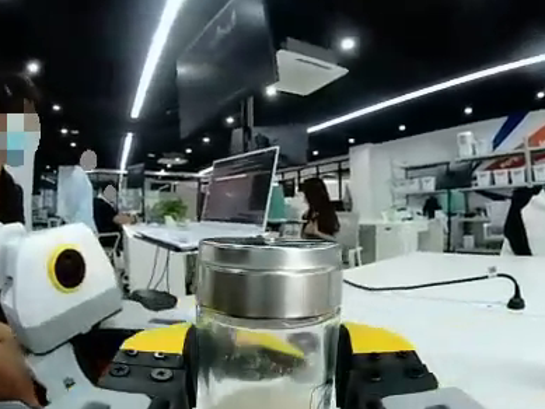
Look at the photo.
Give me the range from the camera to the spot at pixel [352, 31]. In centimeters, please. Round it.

285 cm

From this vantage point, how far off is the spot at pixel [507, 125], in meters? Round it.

3.84 m

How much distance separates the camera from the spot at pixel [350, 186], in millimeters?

5627 mm

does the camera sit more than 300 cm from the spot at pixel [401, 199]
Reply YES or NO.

YES

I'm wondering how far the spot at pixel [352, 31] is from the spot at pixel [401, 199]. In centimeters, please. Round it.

346 cm

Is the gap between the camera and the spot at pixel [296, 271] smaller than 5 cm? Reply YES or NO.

NO

